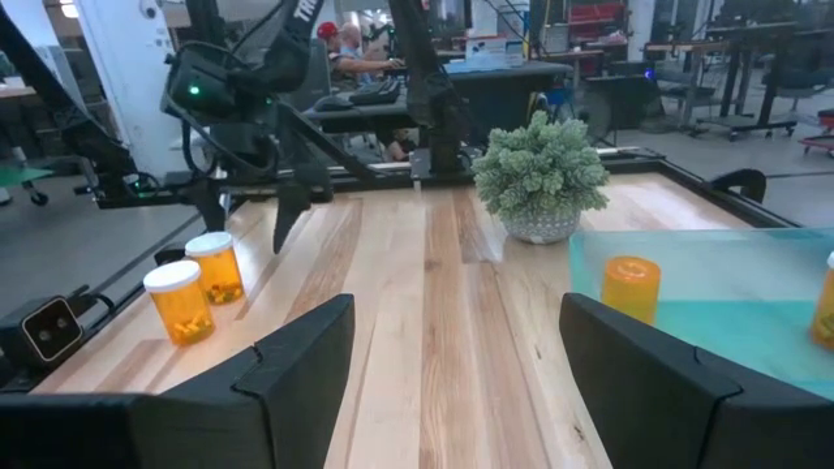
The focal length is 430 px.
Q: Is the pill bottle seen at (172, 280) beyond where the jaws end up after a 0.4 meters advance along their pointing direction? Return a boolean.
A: False
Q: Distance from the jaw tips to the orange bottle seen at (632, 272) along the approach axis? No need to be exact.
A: 0.19 meters ahead.
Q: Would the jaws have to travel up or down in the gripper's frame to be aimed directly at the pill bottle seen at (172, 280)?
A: The gripper should go down.
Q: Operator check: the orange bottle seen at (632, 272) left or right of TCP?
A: Right for the orange bottle seen at (632, 272).
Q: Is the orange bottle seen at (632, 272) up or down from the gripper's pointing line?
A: Move the gripper down.
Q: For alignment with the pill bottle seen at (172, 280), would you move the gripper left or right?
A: Looks like left.
